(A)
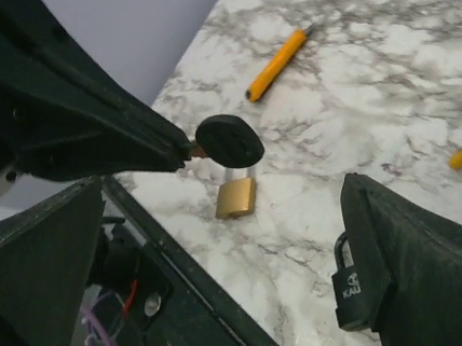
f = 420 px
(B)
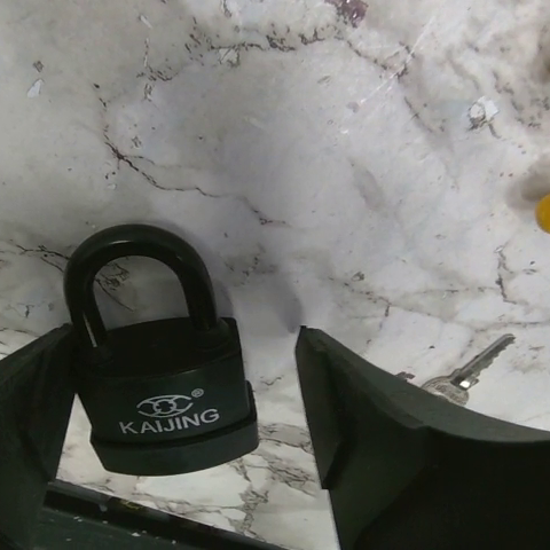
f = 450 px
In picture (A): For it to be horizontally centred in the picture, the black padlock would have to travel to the left.
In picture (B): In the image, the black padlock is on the left.
